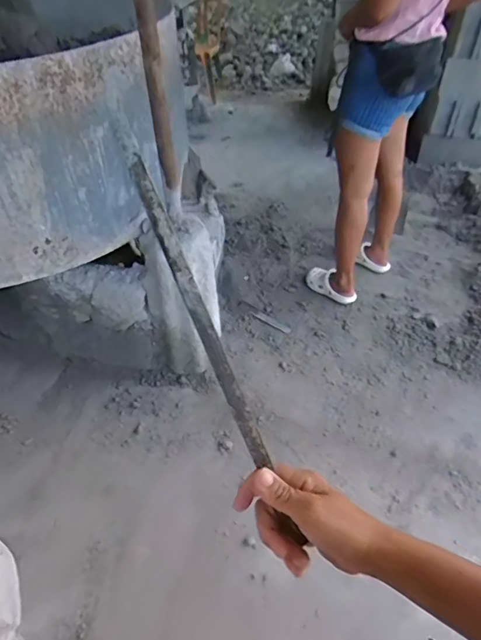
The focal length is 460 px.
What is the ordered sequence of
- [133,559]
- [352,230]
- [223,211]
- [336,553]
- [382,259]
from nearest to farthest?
[336,553]
[133,559]
[352,230]
[382,259]
[223,211]

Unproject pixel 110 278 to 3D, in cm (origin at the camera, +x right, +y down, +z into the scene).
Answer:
(-40.6, -13.0, 145.0)

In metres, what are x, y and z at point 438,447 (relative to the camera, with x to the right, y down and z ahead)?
(0.626, 0.404, 1.470)

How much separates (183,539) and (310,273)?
4.171 feet

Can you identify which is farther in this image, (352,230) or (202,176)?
(352,230)

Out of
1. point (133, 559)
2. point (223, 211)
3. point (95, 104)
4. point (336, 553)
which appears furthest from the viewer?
point (223, 211)

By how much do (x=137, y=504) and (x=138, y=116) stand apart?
3.603 ft

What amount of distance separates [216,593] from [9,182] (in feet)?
3.731

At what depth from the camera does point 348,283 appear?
2072mm

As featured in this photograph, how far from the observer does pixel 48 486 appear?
1.368 meters

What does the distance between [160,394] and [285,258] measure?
101.4 cm

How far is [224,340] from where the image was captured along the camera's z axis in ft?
5.958

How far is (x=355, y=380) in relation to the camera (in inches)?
66.41

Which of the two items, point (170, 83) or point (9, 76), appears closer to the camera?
point (9, 76)

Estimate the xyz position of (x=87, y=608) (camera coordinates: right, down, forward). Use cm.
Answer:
(-37.9, 71.7, 115.3)

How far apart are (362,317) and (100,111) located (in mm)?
1273

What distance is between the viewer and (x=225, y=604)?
3.814 ft

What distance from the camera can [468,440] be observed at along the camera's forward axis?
58.82 inches

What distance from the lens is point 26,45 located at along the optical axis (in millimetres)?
1268

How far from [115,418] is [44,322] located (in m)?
0.433

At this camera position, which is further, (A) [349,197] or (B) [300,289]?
(B) [300,289]

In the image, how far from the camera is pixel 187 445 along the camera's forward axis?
58.89 inches

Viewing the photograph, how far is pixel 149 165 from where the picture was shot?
1.348 meters
